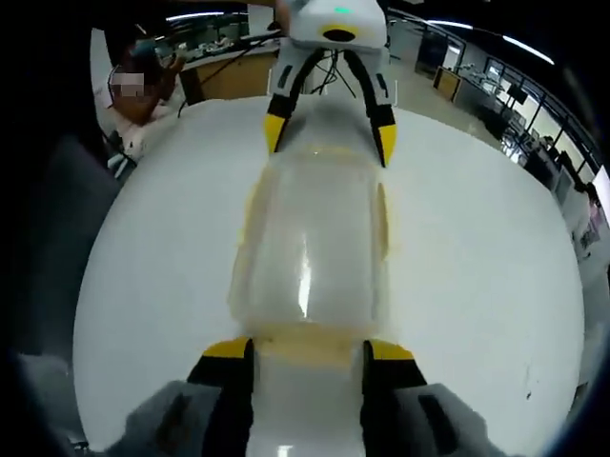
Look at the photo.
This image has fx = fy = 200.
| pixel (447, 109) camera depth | 205.6 centimeters |
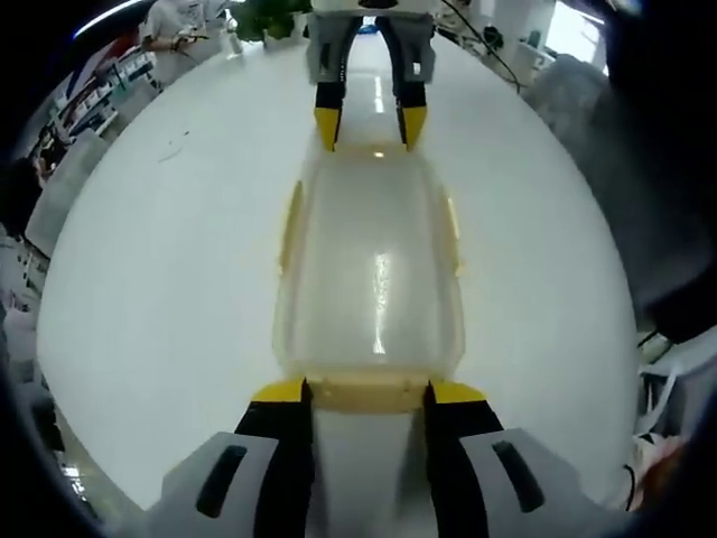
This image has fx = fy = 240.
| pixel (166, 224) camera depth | 17.4 centimeters |
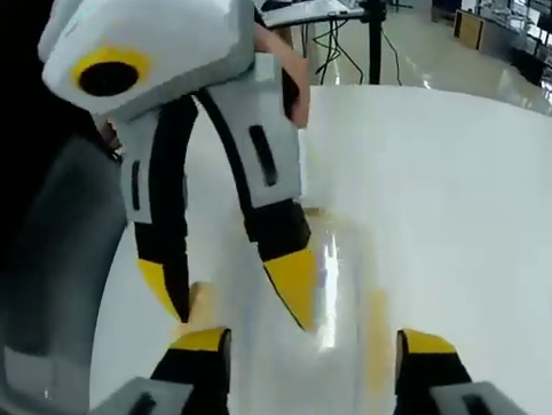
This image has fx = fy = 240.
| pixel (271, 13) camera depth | 52.0 centimeters |
